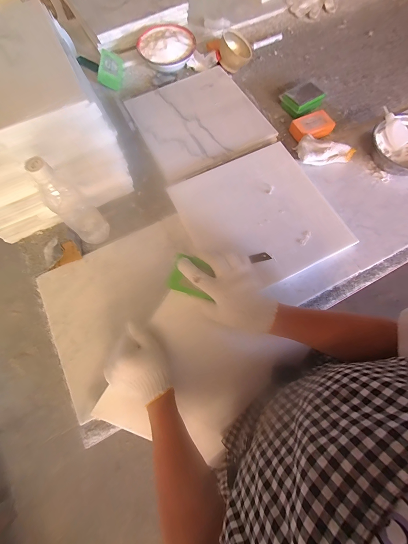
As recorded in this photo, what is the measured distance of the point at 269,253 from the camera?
471 millimetres

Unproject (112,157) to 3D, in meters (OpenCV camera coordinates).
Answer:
(-0.182, -0.229, 0.463)

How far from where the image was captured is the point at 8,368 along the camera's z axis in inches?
44.11

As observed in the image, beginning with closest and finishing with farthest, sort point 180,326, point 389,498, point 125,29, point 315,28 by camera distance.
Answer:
point 389,498 → point 180,326 → point 125,29 → point 315,28

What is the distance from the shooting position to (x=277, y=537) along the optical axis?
0.18 metres

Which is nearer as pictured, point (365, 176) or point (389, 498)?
point (389, 498)

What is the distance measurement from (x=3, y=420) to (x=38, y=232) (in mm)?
1095

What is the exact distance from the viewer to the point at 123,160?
0.48 m

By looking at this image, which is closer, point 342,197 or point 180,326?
point 180,326

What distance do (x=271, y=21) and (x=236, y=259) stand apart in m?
0.90

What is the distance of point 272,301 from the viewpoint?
14.59 inches

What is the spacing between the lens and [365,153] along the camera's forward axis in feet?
1.88

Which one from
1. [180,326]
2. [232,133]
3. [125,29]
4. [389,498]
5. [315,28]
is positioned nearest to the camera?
[389,498]

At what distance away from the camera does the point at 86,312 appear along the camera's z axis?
0.45 meters

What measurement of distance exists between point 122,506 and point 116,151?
54.89 inches

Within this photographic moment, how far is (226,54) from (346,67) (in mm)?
357

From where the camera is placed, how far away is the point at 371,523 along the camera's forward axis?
6.09 inches

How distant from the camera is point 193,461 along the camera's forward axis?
1.061 ft

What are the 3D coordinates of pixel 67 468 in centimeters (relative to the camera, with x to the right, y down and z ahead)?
(-61.1, 88.0, 103.9)

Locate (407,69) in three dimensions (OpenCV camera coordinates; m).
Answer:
(0.597, -0.593, 0.678)

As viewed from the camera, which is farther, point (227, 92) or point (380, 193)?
point (227, 92)

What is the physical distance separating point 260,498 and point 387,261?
1.634 feet

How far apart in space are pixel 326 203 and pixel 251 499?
513mm
